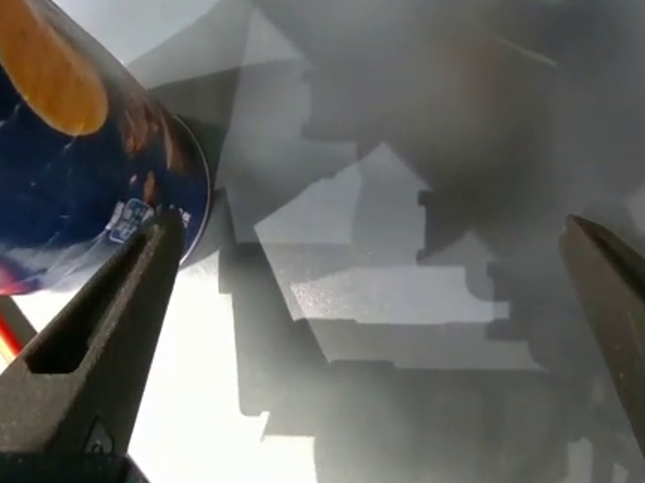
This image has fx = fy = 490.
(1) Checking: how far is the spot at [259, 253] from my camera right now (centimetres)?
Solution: 16.9
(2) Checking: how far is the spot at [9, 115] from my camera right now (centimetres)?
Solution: 7.5
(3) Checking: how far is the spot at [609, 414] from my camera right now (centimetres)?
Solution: 15.3
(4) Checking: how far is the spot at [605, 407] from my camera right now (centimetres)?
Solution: 15.4
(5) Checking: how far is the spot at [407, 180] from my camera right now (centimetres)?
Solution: 16.9
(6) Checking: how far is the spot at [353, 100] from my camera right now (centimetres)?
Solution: 17.6
